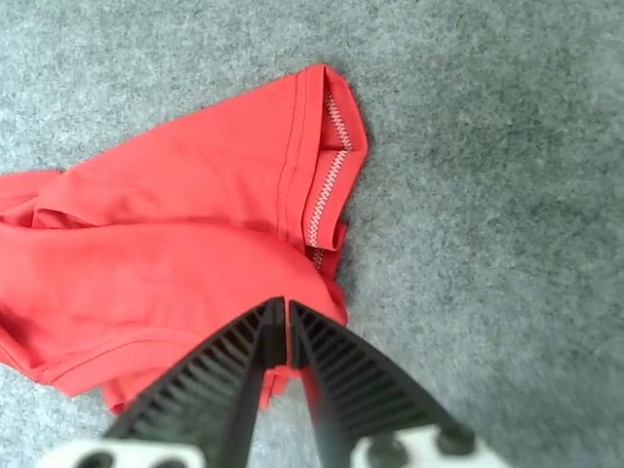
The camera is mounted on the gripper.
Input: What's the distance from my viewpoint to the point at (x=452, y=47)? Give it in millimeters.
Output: 242 mm
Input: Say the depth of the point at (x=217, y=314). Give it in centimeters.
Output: 23.4 cm
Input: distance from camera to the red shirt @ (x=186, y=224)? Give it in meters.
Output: 0.239 m
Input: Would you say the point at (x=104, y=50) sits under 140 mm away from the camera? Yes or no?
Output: No
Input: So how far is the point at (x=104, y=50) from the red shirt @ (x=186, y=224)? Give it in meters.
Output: 0.124 m
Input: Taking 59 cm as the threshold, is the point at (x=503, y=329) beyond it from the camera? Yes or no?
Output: No
